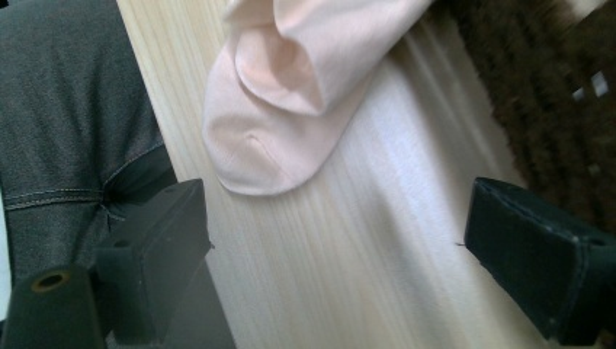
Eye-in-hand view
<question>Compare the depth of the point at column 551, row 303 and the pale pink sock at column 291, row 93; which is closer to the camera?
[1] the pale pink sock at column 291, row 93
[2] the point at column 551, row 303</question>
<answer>2</answer>
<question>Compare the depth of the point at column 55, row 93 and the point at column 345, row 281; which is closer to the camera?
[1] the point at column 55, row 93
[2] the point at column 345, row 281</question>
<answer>2</answer>
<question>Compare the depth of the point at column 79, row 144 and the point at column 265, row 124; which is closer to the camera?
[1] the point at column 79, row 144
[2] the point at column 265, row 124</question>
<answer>2</answer>
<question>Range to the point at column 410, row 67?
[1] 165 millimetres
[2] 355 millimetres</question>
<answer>1</answer>
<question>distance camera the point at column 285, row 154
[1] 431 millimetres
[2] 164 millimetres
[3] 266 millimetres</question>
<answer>2</answer>
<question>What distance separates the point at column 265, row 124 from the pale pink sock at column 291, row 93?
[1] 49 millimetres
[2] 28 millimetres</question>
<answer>2</answer>
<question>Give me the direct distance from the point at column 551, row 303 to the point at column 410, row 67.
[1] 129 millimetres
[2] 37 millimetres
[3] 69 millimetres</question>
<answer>1</answer>
